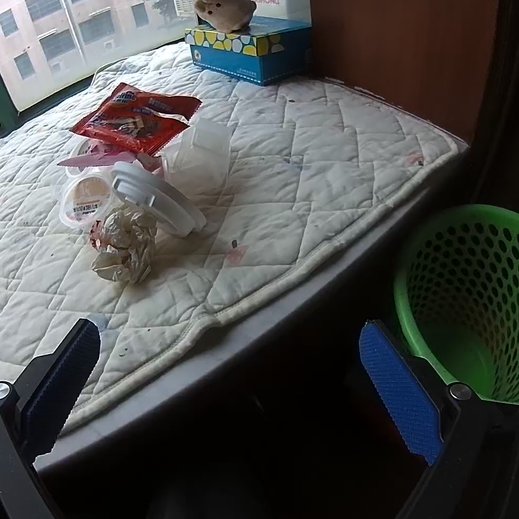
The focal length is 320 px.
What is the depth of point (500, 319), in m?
0.355
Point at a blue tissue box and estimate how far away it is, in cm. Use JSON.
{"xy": [272, 51], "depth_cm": 45.0}
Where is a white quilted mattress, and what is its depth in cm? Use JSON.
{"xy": [321, 157], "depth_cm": 34.3}
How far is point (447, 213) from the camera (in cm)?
33.5
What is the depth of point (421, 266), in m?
0.355
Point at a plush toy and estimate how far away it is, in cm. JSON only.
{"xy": [222, 6], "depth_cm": 41.5}
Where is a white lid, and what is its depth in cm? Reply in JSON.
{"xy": [135, 185], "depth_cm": 23.8}
